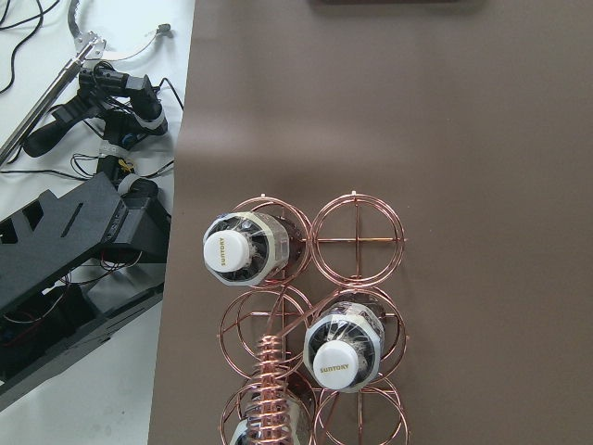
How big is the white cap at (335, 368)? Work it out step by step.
Real size ≈ 3.2 cm
Opposite edges: (335, 340), (335, 389)
Size in the image = 389 - 340 = 49 px
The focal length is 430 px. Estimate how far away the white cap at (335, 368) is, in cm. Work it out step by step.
Distance = focal length × real size / size in the image = 430 × 3.2 / 49 = 28.1 cm
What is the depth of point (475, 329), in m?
0.487
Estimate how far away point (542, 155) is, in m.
0.485
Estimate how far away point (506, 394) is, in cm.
48.1
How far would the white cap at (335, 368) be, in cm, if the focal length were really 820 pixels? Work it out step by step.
Distance = focal length × real size / size in the image = 820 × 3.2 / 49 = 53.6 cm
